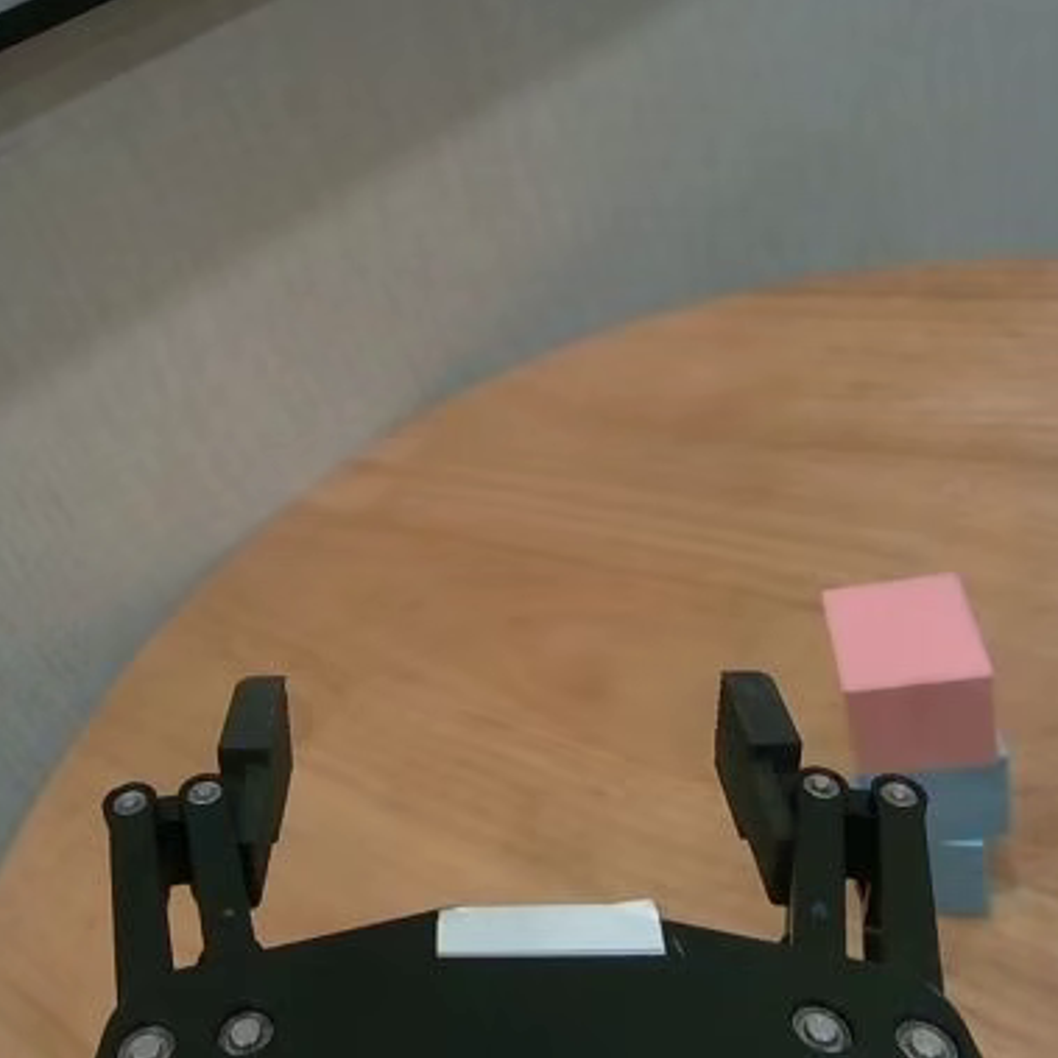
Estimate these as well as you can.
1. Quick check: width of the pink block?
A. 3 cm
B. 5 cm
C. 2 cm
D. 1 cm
A.
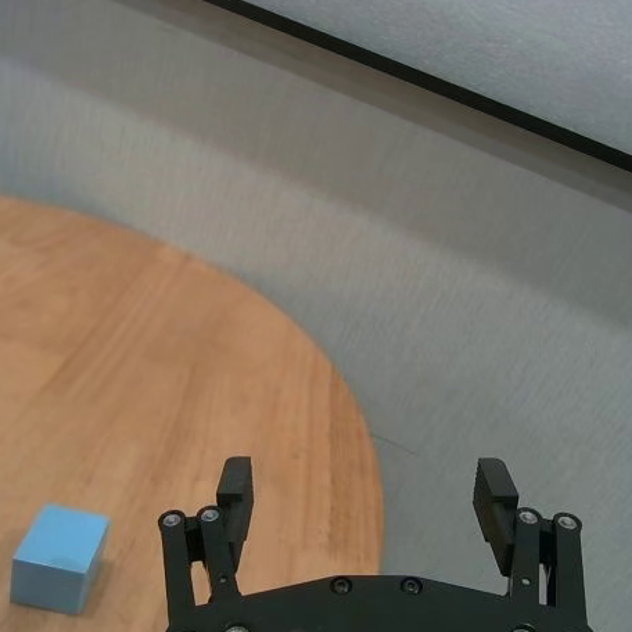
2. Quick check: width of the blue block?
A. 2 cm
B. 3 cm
B.
